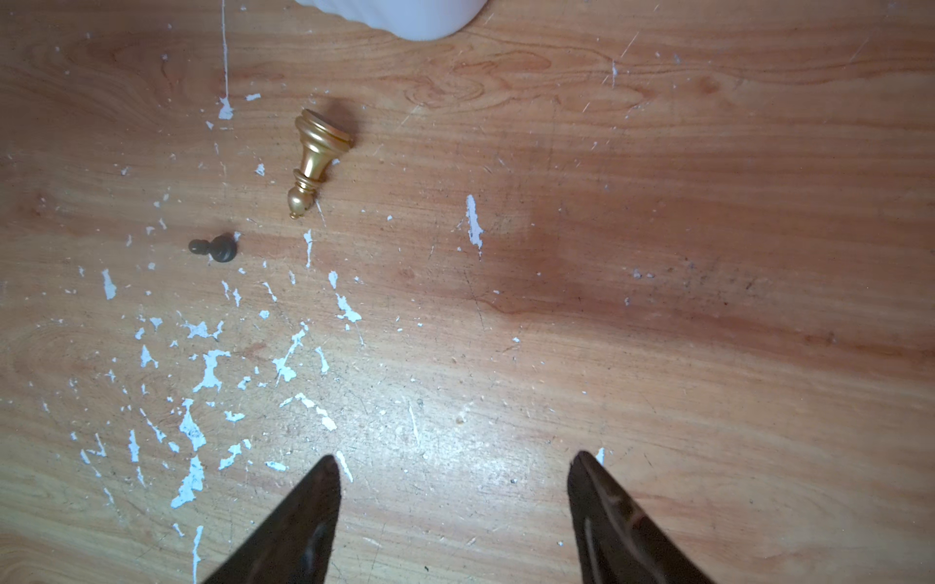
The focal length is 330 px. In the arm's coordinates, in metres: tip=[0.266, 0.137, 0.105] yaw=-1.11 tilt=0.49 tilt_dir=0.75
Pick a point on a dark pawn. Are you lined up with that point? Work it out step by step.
Dark pawn: at (222, 248)
Spot straight below the gripper: (484, 381)
Gap right in the image ≈ -0.163 m
Gap up in the image ≈ 0.071 m
Image right, in the arm's axes = (cos(yaw), sin(yaw)) = (cos(-1.11), sin(-1.11)) = (0.445, -0.896)
Image up, in the arm's axes = (-sin(yaw), cos(yaw)) = (0.896, 0.445)
Move = gap right × image right + gap up × image up = -0.163 × (0.445, -0.896) + 0.071 × (0.896, 0.445) = (-0.009, 0.178) m
Goal = tip + move = (0.266, 0.137) + (-0.009, 0.178) = (0.257, 0.315) m
Distance to move = √((-0.009)² + 0.178²) = 0.178 m
Lined up (within 0.02 m)? 0.178 ≥ 0.02, so no
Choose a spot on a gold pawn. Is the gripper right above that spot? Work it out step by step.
Gold pawn: at (326, 142)
Spot straight below the gripper: (484, 381)
Gap right in the image ≈ -0.084 m
Gap up in the image ≈ 0.122 m
Image right, in the arm's axes = (cos(yaw), sin(yaw)) = (cos(-1.11), sin(-1.11)) = (0.445, -0.896)
Image up, in the arm's axes = (-sin(yaw), cos(yaw)) = (0.896, 0.445)
Move = gap right × image right + gap up × image up = -0.084 × (0.445, -0.896) + 0.122 × (0.896, 0.445) = (0.072, 0.130) m
Goal = tip + move = (0.266, 0.137) + (0.072, 0.130) = (0.338, 0.267) m
Distance to move = √(0.072² + 0.130²) = 0.149 m
Lined up (within 0.02 m)? 0.149 ≥ 0.02, so no
